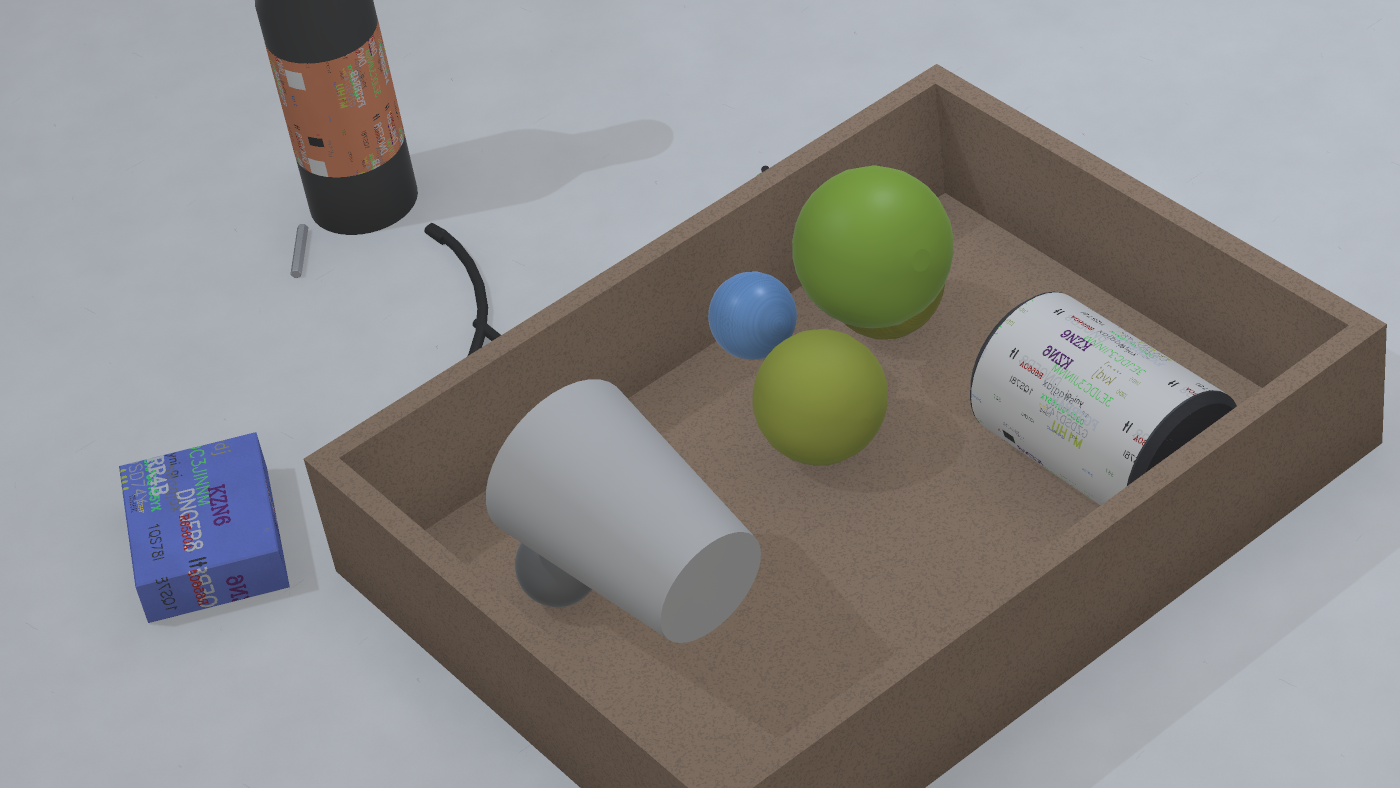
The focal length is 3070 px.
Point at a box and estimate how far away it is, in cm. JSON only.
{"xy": [202, 527], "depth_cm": 146.3}
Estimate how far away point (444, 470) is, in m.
1.47
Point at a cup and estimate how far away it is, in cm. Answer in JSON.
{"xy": [621, 512], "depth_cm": 132.2}
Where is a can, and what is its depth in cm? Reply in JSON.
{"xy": [1086, 395], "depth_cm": 139.1}
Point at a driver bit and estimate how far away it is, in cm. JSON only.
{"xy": [299, 251], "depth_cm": 164.3}
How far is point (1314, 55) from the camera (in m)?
1.67
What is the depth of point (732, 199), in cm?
152.0
